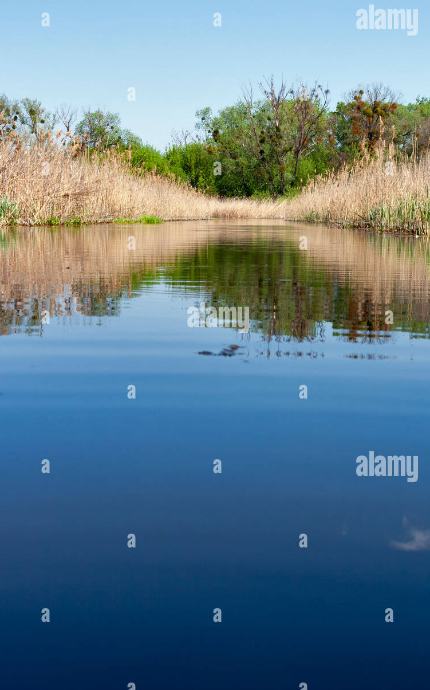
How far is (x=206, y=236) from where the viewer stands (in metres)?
23.7

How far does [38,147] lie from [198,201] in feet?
71.7

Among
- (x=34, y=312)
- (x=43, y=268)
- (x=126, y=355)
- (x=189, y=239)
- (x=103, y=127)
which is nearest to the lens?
(x=126, y=355)

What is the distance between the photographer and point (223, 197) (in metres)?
70.0

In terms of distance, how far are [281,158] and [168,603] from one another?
75.4 m

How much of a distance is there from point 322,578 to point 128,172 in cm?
3258

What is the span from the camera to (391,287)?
30.8 feet

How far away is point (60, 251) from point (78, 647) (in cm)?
1270

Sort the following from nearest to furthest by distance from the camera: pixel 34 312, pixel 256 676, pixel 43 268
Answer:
pixel 256 676, pixel 34 312, pixel 43 268

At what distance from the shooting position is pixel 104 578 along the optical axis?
2253 millimetres

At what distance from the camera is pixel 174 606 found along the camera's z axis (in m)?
2.13

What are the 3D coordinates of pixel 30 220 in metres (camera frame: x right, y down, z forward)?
(-5.75, -3.88, 24.91)

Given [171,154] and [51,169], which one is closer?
[51,169]

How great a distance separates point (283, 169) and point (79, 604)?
72.8 meters

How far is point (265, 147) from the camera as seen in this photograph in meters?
76.0

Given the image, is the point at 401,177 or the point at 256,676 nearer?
the point at 256,676

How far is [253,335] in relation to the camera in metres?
6.09

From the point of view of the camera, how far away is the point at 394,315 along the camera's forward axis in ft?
23.6

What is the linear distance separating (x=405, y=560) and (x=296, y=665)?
60 cm

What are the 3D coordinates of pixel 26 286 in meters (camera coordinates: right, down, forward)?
(-2.12, -0.66, 9.02)

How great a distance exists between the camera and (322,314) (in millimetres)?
7109

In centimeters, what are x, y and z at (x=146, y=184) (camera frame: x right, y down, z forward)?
(-307, -726, 3613)

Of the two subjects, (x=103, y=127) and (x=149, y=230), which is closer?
(x=149, y=230)
